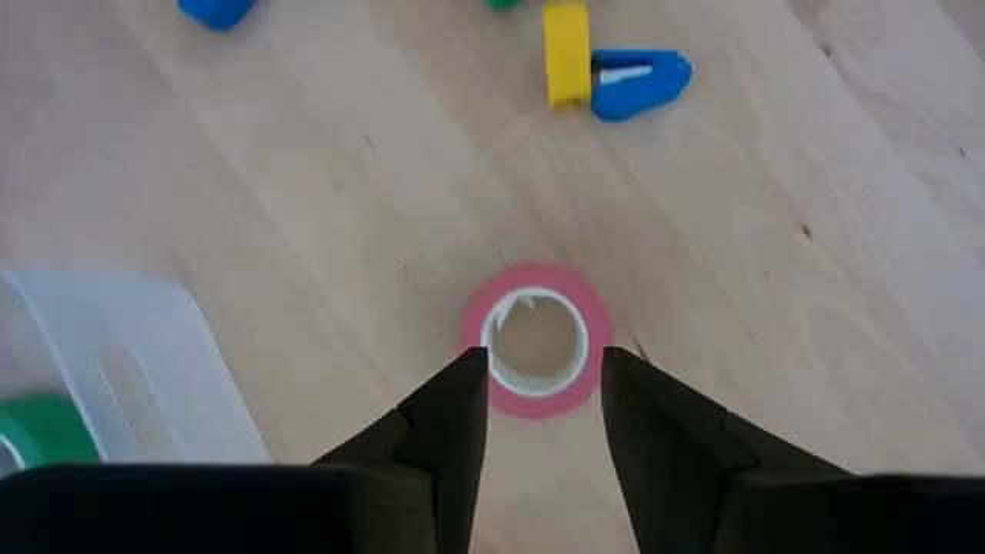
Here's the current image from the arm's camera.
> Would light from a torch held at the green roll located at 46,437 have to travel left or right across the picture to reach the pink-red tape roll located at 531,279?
right
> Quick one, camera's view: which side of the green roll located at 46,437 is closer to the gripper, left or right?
right
